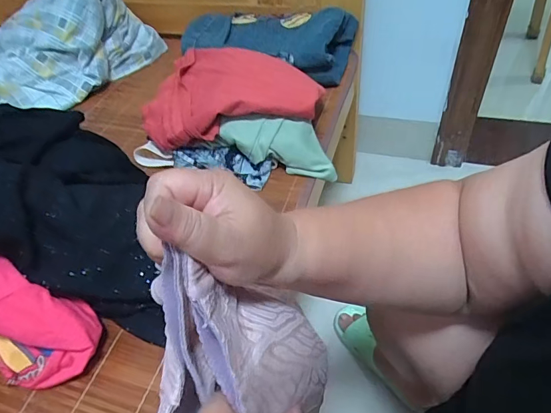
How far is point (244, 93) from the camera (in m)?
0.60
